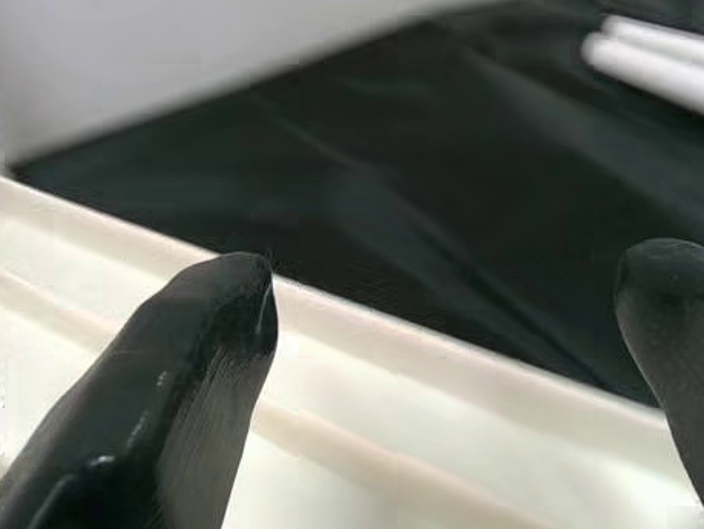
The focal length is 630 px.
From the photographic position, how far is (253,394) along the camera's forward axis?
0.309ft

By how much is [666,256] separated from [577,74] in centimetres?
46.6

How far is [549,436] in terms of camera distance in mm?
212

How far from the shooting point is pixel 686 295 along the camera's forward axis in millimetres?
76

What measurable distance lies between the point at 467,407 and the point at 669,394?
0.148 metres

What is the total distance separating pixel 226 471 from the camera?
8.3 centimetres

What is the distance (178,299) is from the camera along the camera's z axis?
8.0cm

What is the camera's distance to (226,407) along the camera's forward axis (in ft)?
0.257

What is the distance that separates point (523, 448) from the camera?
213 millimetres

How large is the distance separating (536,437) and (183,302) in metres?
0.168

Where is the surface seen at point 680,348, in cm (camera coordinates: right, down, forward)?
(4.4, 1.1, 8.1)

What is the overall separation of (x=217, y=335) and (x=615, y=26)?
56.1 cm

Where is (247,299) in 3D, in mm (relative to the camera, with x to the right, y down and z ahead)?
(-14, 5, 86)

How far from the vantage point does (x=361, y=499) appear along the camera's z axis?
214 mm

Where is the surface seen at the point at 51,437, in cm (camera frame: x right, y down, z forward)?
(-2.8, 1.6, 6.2)

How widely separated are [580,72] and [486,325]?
31.1cm

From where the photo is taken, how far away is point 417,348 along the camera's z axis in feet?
0.813
